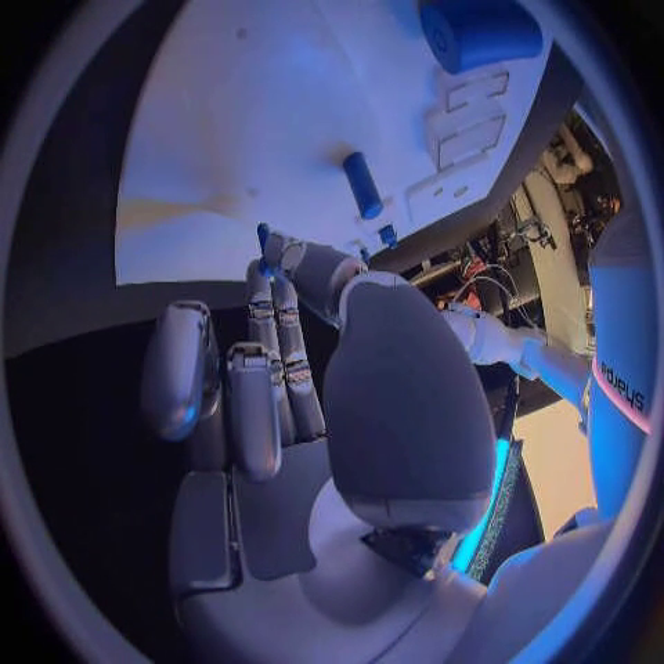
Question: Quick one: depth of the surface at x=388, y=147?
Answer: About 117 mm

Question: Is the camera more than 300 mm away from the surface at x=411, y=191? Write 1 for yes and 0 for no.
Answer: 0

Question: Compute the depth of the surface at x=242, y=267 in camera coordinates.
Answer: About 208 mm

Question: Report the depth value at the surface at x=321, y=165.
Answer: About 117 mm

